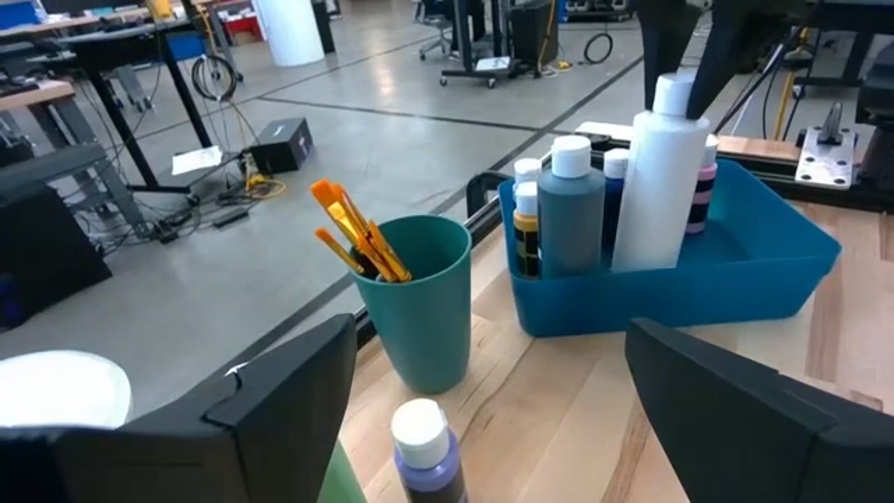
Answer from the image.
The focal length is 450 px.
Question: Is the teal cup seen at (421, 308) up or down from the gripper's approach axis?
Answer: down

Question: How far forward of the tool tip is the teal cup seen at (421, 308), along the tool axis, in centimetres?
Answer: about 16.5 cm

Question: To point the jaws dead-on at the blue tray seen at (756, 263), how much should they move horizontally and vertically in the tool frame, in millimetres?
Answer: right: 218 mm / down: 65 mm

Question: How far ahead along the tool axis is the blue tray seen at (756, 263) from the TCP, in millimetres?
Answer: about 219 mm

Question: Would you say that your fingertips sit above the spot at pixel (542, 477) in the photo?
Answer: yes

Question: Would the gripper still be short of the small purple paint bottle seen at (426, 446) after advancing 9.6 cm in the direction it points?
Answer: no

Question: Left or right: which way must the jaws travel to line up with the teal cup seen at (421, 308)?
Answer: left

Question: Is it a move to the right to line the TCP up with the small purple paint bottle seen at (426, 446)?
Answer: no

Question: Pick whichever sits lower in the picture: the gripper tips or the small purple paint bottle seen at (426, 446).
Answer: the small purple paint bottle seen at (426, 446)

